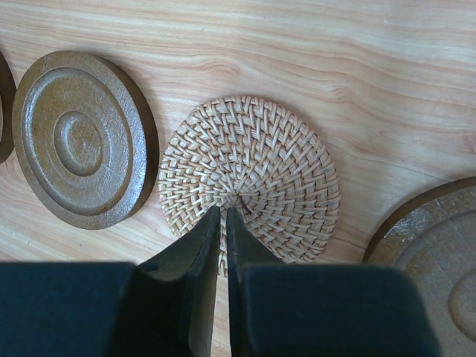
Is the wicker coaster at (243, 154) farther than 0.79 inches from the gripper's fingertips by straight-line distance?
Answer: Yes.
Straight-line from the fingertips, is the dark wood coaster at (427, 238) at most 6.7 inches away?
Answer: Yes.
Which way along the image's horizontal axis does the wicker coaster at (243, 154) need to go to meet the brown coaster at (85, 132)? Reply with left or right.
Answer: Left.
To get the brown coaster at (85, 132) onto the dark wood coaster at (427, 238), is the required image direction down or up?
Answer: Down.
